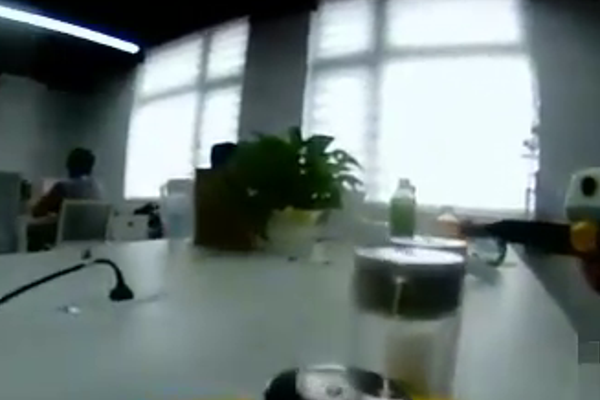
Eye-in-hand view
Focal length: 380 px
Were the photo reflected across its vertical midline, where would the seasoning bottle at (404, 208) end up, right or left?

Left.

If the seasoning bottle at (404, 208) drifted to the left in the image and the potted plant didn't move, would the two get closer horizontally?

Yes.

